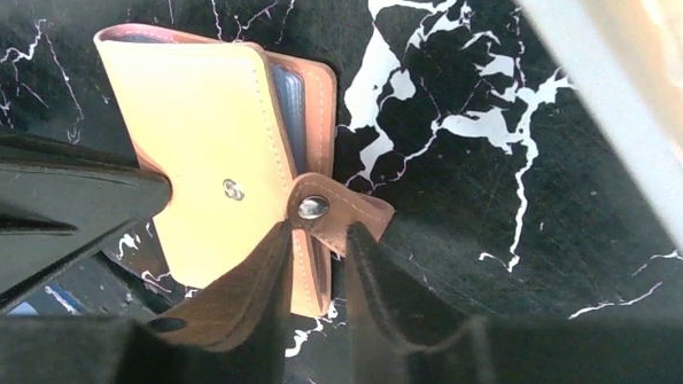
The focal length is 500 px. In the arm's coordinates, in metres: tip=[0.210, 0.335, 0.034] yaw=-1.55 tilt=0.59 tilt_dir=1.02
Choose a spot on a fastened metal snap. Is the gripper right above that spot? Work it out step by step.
Fastened metal snap: at (311, 210)
Going straight down, the gripper lands at: (318, 230)
Offset right in the picture ≈ -0.002 m
Offset up in the picture ≈ 0.008 m
Picture right, in the arm's axes = (cos(yaw), sin(yaw)) = (cos(-1.55), sin(-1.55)) = (0.021, -1.000)
Picture up, in the arm's axes = (-sin(yaw), cos(yaw)) = (1.000, 0.021)
Move = offset right · picture right + offset up · picture up = -0.002 · (0.021, -1.000) + 0.008 · (1.000, 0.021) = (0.008, 0.002) m
Target = tip + move = (0.210, 0.335) + (0.008, 0.002) = (0.218, 0.337) m
Length of the move = √(0.008² + 0.002²) = 0.008 m
Lined up (within 0.02 m)? 0.008 < 0.02, so yes
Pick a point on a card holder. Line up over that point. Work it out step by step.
Card holder: at (193, 84)
Going straight down, the gripper lands at: (318, 230)
Offset right in the picture ≈ -0.037 m
Offset up in the picture ≈ 0.041 m
Picture right, in the arm's axes = (cos(yaw), sin(yaw)) = (cos(-1.55), sin(-1.55)) = (0.021, -1.000)
Picture up, in the arm's axes = (-sin(yaw), cos(yaw)) = (1.000, 0.021)
Move = offset right · picture right + offset up · picture up = -0.037 · (0.021, -1.000) + 0.041 · (1.000, 0.021) = (0.040, 0.038) m
Target = tip + move = (0.210, 0.335) + (0.040, 0.038) = (0.250, 0.373) m
Length of the move = √(0.040² + 0.038²) = 0.055 m
Lined up already (within 0.02 m)? 0.055 ≥ 0.02, so no
